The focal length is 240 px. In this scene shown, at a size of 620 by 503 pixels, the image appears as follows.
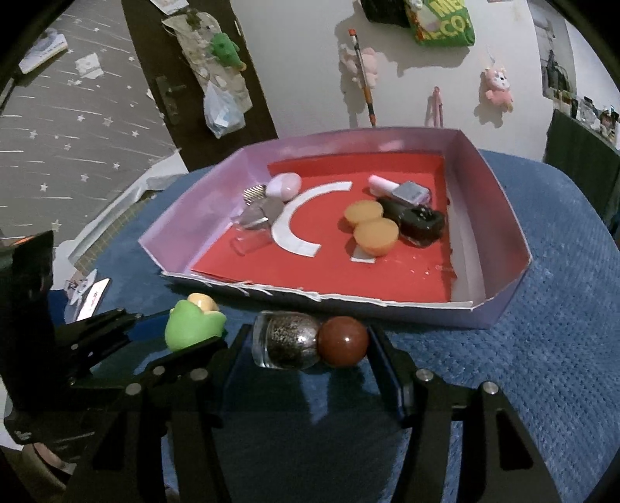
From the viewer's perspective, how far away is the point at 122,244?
409 millimetres

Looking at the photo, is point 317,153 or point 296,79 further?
point 296,79

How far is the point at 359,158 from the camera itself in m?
0.283

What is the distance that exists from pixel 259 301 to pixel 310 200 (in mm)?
152

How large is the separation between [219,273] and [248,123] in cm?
131.9

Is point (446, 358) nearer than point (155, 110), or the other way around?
point (446, 358)

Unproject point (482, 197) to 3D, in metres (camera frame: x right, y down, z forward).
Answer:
(0.147, -0.060, 0.157)

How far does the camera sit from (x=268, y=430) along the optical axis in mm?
124

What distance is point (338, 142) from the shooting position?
281 mm

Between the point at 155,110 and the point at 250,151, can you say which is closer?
the point at 250,151

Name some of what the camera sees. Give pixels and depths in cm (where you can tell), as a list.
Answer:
- round brown cap (343,341): 10.4 cm
- glitter nail polish bottle (286,341): 10.7 cm
- blue cloth (543,367)
- toy (193,325): 13.4 cm

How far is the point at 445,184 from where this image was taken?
0.775 feet

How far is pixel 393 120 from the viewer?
111.7 centimetres

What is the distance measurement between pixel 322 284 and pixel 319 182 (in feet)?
0.582

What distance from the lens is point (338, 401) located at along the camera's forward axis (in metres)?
0.129

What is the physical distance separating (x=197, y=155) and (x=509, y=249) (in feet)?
3.770

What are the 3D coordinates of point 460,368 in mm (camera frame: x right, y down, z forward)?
(94, 63, 118)

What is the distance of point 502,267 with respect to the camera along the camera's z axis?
11.5 cm
